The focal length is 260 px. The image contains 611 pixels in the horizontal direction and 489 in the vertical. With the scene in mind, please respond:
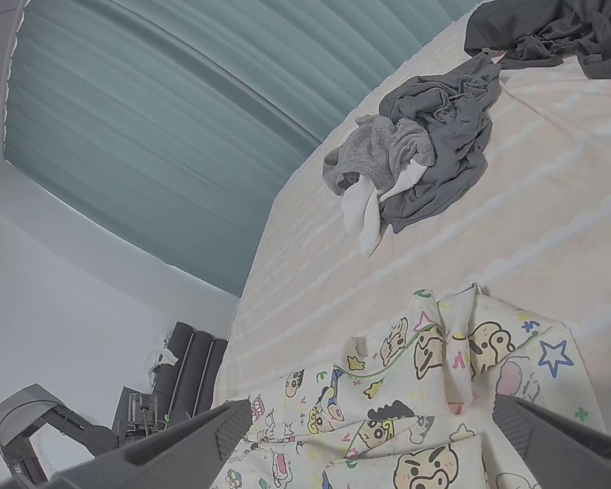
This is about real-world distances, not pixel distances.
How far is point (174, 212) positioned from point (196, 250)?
0.383 meters

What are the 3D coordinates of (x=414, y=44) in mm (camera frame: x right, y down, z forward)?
(493, -1046, 1064)

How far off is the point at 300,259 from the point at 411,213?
0.337m

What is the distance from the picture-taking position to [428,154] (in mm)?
280

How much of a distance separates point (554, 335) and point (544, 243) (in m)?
0.080

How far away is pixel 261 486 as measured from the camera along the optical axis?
0.269m

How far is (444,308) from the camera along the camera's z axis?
0.179 meters

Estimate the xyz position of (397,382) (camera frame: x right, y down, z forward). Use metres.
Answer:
(0.068, 0.106, 0.172)

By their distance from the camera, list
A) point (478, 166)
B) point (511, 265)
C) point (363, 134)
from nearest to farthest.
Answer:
point (511, 265)
point (478, 166)
point (363, 134)

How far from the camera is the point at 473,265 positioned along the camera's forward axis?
0.686ft

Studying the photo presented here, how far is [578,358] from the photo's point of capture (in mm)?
93

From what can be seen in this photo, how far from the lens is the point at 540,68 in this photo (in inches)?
9.61

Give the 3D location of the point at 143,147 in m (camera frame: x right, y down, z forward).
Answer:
(-1.109, -0.658, 1.618)

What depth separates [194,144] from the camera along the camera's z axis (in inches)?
62.65

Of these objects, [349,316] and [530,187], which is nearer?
[530,187]

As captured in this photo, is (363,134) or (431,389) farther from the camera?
(363,134)

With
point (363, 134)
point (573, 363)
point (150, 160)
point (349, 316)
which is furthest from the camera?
point (150, 160)

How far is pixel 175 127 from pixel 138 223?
2.986 feet

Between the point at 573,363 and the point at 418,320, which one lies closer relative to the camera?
the point at 573,363

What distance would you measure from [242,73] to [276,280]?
120.9cm

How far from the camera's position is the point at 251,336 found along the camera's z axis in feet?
2.115

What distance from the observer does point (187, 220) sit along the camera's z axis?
1972mm

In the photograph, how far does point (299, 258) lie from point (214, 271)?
1.885 metres
